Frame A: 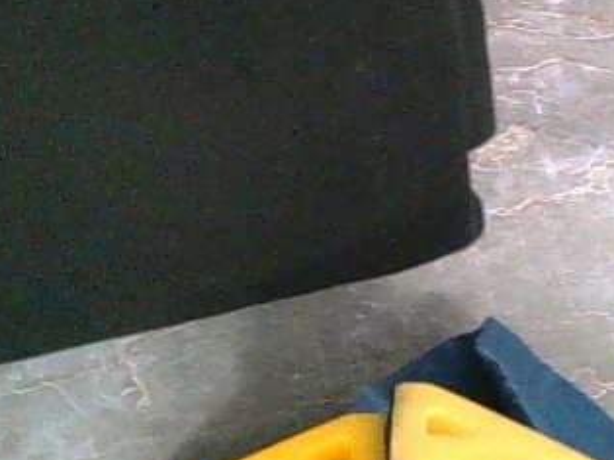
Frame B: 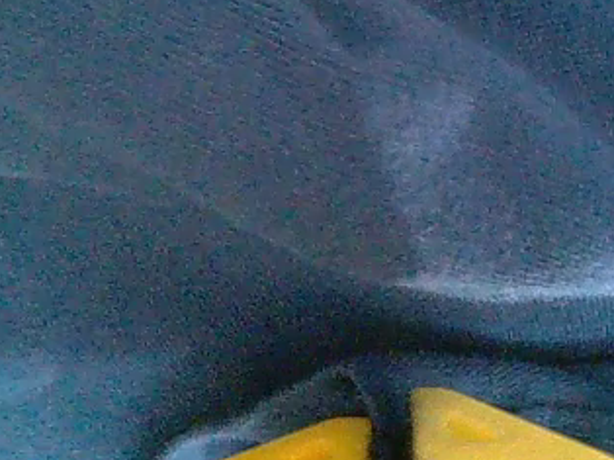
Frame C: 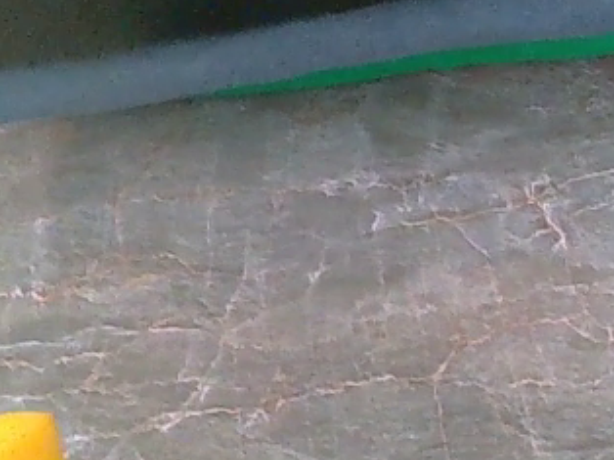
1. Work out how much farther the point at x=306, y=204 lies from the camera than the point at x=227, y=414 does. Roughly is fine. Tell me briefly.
Roughly 28 mm.
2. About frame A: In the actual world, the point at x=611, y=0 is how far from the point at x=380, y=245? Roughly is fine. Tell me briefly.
I get 143 mm.
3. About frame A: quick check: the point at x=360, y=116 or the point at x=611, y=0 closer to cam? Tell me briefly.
The point at x=360, y=116 is in front.
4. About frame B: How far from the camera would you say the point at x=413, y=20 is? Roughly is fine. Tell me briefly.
Somewhere near 90 mm.
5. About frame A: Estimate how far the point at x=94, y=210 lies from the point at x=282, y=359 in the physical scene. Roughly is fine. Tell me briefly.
It comes to 106 mm.
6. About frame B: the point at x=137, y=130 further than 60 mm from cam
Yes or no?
yes
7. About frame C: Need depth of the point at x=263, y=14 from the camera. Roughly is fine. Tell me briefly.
175 mm, roughly.
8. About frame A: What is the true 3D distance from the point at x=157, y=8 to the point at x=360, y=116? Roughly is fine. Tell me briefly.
They're about 51 mm apart.
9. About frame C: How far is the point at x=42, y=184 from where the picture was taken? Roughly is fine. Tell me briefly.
231 mm.
